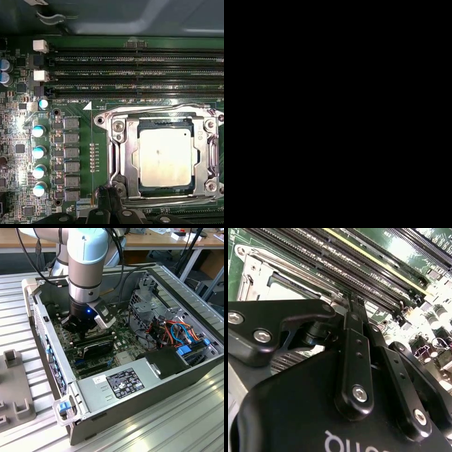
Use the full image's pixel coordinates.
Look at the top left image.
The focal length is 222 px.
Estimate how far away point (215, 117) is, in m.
0.168
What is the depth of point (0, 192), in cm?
16.1
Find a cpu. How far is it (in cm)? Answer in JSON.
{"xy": [165, 159], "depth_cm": 16.2}
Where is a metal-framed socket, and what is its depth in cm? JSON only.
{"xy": [120, 153], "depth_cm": 16.2}
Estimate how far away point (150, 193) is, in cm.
16.7
